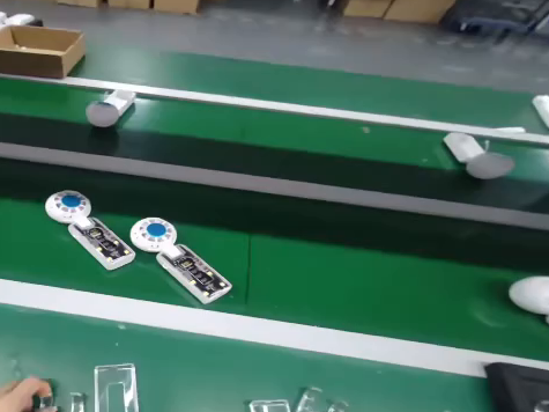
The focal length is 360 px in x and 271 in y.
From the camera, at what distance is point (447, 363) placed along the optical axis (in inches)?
19.82

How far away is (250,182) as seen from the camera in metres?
0.63

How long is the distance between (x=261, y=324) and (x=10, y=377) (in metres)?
0.31

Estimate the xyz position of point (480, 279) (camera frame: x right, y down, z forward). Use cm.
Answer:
(28.3, 14.8, 64.1)

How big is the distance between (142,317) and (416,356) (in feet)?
1.12

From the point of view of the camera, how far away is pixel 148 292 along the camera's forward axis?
46.2 cm

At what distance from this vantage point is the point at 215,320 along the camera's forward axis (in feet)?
1.47

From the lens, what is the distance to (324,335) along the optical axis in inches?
18.96

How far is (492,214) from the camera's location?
0.71 metres

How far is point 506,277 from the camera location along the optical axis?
2.176ft

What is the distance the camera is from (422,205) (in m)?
0.69

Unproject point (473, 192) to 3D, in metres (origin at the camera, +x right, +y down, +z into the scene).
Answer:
(0.420, -0.032, 1.017)

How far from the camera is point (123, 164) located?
1.857ft

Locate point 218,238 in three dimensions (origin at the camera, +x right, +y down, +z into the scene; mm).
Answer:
(-88, 67, 562)
